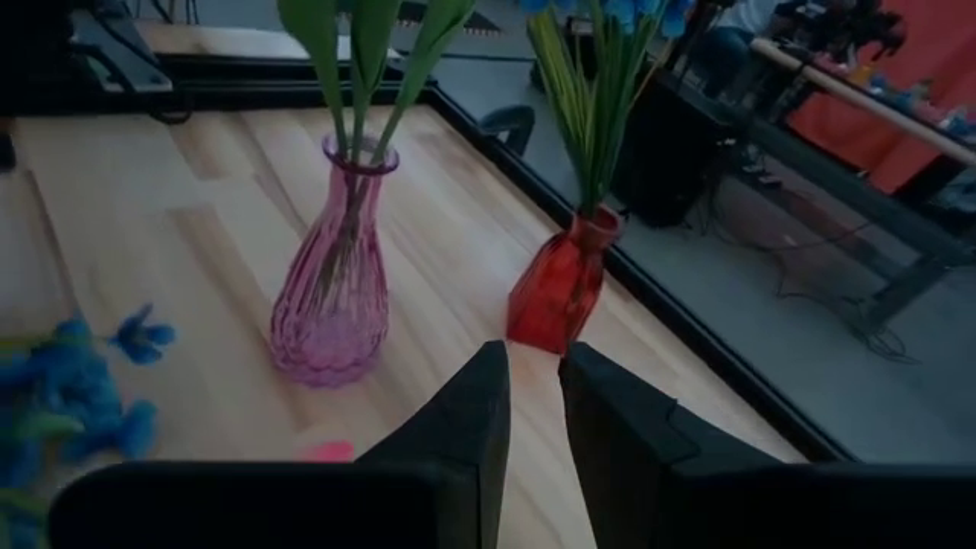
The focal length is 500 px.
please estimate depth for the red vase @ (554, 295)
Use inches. 13.7 inches
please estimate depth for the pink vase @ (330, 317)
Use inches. 10.7 inches
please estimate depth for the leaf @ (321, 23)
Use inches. 6.5 inches
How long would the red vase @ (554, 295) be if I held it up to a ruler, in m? 0.116 meters
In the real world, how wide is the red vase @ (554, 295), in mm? 52 millimeters
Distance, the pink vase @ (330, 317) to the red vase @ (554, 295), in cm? 15.3 centimeters
